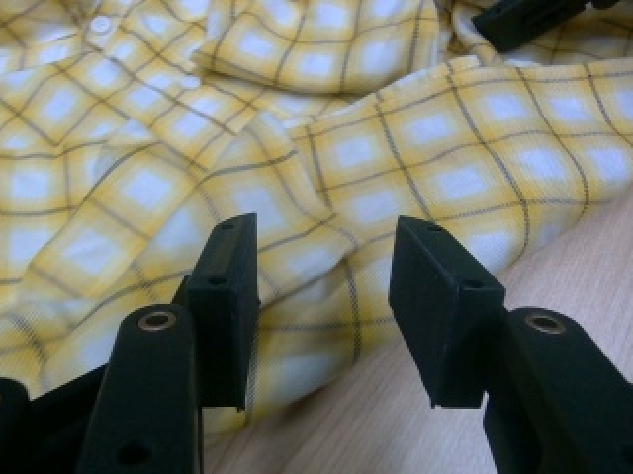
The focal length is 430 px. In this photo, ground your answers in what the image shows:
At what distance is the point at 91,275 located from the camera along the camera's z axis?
5.53 inches

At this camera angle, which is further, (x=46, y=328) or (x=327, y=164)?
(x=327, y=164)

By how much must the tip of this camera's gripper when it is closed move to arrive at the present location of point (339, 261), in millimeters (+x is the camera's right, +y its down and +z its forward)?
(5, 0, 15)

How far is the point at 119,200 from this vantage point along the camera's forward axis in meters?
0.15

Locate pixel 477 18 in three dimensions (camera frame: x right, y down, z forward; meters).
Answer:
(0.072, -0.099, 0.198)

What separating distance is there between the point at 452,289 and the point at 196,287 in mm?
43

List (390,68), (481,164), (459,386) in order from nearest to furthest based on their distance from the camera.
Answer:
(459,386)
(481,164)
(390,68)

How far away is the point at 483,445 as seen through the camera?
133 millimetres

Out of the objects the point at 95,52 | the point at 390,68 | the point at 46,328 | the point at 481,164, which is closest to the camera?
the point at 46,328

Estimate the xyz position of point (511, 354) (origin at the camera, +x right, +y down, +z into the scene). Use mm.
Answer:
(29, 18, 67)

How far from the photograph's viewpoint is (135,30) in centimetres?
21.0

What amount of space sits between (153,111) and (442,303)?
0.17m

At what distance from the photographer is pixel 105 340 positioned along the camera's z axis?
3.99 inches

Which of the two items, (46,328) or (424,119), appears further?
(424,119)

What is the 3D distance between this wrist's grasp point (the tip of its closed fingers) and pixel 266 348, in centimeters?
3.0

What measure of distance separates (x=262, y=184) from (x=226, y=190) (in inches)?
0.48

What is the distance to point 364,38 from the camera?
18.7cm

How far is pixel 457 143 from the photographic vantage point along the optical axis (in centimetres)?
16.3

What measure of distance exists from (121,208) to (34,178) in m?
0.06

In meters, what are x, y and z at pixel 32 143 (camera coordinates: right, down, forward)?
(-0.128, -0.042, 0.184)

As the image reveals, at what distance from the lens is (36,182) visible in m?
0.17

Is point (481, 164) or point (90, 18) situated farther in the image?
point (90, 18)

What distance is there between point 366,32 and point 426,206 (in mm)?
87

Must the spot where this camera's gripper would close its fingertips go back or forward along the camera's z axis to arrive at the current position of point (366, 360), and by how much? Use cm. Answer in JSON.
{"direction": "forward", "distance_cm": 2.9}

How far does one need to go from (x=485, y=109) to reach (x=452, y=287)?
11.6 cm

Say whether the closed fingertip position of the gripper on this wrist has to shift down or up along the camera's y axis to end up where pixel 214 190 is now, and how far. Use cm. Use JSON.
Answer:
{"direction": "up", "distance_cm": 2.3}

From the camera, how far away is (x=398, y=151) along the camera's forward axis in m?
0.17
